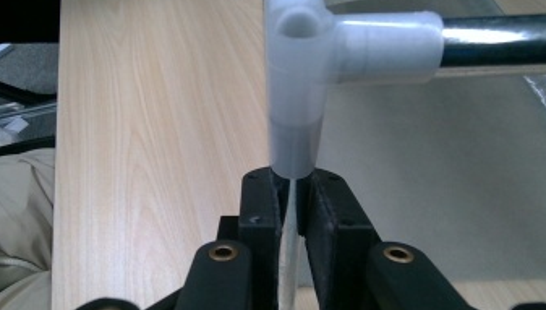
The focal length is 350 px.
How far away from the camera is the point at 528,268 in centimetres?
23.4

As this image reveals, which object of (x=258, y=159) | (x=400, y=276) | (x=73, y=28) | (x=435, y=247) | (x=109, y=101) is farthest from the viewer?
(x=73, y=28)

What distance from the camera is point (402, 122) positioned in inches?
12.42

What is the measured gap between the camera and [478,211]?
260 millimetres

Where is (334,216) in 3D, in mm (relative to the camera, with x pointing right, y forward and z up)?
(13, 78, -14)

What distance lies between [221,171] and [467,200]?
0.620ft

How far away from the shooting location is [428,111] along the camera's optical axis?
0.324 metres

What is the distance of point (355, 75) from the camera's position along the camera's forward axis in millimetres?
70

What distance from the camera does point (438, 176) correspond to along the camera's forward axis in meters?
0.280

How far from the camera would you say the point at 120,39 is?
16.02 inches

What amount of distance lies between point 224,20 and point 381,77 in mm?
389

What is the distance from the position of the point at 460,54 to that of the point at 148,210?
245mm

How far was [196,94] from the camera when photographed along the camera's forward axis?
1.133 ft

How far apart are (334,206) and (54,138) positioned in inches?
23.28

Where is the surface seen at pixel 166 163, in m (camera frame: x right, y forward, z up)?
(-0.090, 0.293, -0.007)

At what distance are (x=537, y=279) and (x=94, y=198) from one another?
1.043 ft

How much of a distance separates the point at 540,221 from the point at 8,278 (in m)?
0.462

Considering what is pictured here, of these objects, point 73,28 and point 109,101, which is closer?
point 109,101

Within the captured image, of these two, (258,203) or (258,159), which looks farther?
(258,159)

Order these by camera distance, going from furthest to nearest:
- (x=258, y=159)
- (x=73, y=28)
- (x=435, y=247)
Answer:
(x=73, y=28) > (x=258, y=159) > (x=435, y=247)

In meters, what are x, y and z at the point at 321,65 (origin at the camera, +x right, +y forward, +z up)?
(0.009, 0.069, 0.017)

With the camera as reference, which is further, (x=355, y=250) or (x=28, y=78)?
(x=28, y=78)

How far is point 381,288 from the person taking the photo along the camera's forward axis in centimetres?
6.4
